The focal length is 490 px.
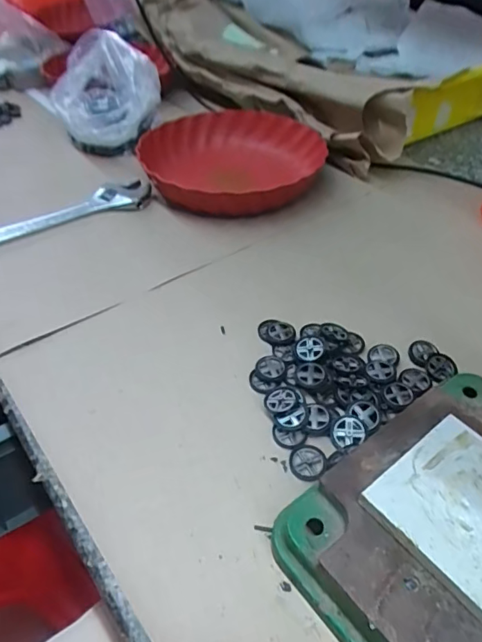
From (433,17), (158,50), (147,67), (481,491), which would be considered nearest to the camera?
(481,491)

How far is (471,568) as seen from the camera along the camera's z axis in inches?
10.49

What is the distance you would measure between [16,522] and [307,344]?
1.325 feet

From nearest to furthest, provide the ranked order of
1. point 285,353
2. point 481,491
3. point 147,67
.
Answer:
1. point 481,491
2. point 285,353
3. point 147,67

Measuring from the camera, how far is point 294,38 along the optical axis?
1.020 meters

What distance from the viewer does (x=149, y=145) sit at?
0.663m

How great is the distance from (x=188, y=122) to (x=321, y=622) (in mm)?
645

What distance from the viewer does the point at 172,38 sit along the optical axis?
0.959 meters

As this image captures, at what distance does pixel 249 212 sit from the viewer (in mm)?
607

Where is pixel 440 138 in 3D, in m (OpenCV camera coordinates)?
(0.313, -0.287, 0.776)

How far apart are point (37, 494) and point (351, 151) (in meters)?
0.586

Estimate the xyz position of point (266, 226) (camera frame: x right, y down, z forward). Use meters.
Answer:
(0.031, -0.116, 0.603)

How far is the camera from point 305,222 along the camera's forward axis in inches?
23.85

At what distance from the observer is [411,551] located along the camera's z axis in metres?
0.279

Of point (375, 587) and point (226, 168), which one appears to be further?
point (226, 168)

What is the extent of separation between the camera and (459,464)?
0.311 m

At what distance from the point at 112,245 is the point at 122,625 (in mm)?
421

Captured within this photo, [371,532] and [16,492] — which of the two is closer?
[371,532]

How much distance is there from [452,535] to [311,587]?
0.288 feet

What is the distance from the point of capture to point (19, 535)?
1.900ft

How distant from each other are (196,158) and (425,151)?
35.0 centimetres

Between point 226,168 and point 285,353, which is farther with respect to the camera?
point 226,168

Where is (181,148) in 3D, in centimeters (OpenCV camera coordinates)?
(-8.5, -24.7, 70.4)
